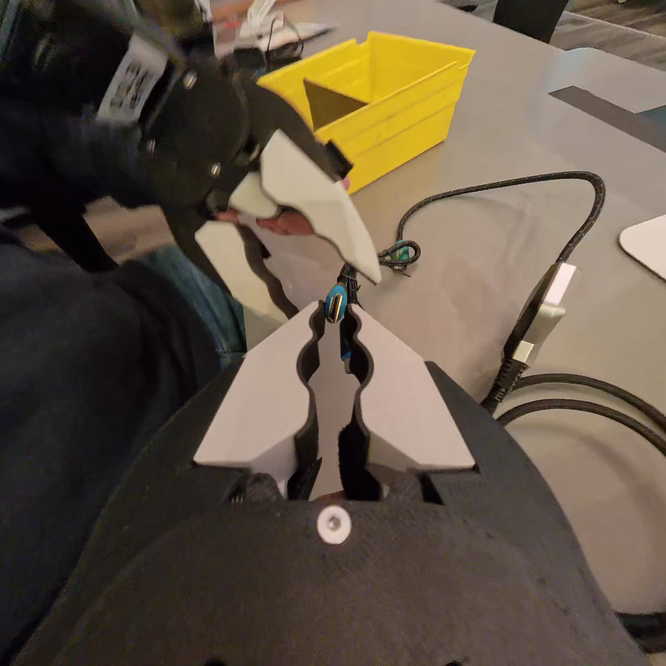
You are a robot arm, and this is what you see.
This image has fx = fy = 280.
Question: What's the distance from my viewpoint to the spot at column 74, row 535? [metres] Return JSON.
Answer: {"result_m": 0.157}

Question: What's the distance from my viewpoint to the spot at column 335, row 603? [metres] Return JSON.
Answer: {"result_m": 0.041}

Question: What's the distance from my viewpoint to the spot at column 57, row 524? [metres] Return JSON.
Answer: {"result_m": 0.151}

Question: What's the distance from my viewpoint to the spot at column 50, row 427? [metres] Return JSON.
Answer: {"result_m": 0.159}

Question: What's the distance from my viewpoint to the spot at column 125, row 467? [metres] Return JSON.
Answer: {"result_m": 0.192}

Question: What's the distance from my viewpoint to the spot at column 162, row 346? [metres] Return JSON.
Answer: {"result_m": 0.272}

